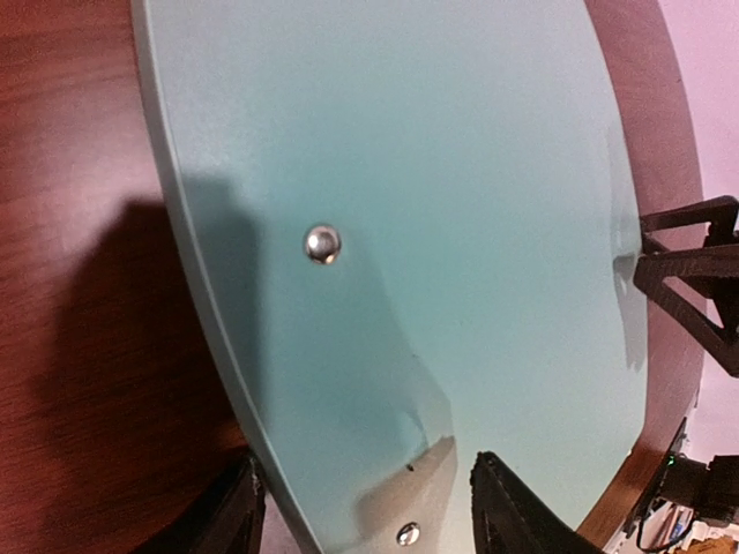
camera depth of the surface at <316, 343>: 9.9 cm.
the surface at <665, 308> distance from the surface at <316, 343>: 17.1 cm.
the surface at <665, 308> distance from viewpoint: 15.7 cm.
